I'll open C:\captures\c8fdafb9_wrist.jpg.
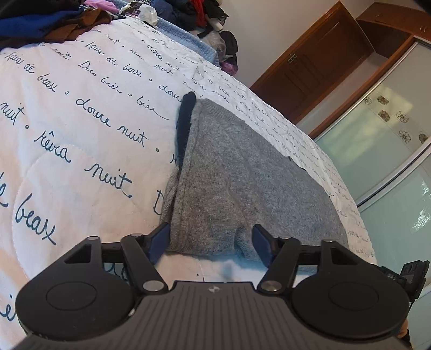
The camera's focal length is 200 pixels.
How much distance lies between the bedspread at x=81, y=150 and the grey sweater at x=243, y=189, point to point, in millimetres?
167 millimeters
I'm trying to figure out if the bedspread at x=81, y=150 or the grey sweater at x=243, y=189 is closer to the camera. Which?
the bedspread
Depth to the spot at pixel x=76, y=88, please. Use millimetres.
172 millimeters
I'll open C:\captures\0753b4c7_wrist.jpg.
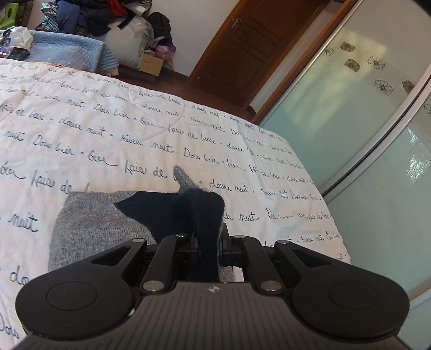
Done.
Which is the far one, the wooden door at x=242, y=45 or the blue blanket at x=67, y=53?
the wooden door
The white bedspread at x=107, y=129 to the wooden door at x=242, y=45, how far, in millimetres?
2241 millimeters
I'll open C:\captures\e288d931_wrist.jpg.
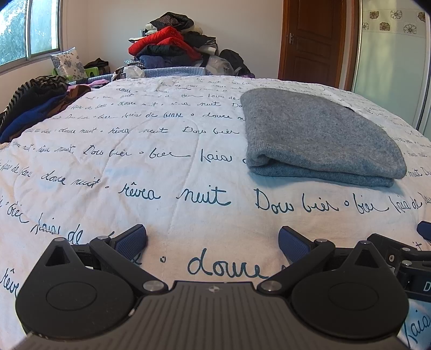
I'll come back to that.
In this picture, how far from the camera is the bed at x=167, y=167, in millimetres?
204 millimeters
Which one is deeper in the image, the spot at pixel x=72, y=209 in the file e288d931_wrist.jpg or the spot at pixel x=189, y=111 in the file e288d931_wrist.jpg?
the spot at pixel x=189, y=111 in the file e288d931_wrist.jpg
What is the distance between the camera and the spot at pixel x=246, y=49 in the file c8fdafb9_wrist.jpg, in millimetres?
2010 millimeters
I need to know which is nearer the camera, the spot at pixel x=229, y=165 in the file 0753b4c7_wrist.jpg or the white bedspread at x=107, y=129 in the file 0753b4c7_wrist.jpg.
the white bedspread at x=107, y=129 in the file 0753b4c7_wrist.jpg
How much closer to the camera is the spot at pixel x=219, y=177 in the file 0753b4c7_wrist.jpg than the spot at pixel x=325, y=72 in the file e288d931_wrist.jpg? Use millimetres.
1692 millimeters
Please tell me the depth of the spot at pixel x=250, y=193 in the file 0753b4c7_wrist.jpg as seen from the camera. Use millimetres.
406 millimeters
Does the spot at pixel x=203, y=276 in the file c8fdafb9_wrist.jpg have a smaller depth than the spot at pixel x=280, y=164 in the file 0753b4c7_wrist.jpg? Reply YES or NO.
YES
